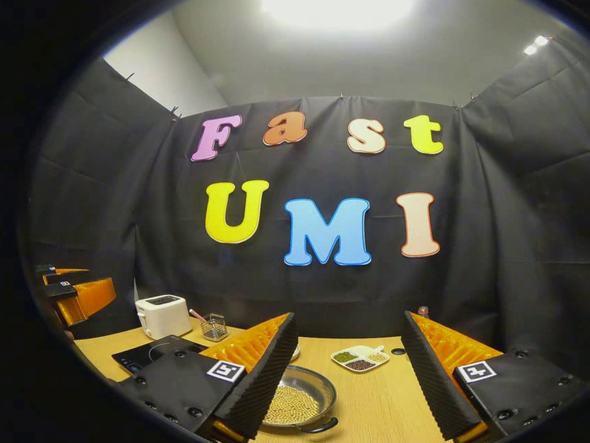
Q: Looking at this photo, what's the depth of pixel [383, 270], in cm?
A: Roughly 80.6 centimetres.
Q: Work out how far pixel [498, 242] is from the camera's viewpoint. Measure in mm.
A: Roughly 575 millimetres.
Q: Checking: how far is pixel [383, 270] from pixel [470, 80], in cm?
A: Roughly 254.2 centimetres.
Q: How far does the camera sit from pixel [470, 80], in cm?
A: Roughly 131.1 centimetres.
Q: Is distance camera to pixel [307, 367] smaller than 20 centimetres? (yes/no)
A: No.
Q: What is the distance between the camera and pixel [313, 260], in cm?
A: Roughly 88.5 centimetres.
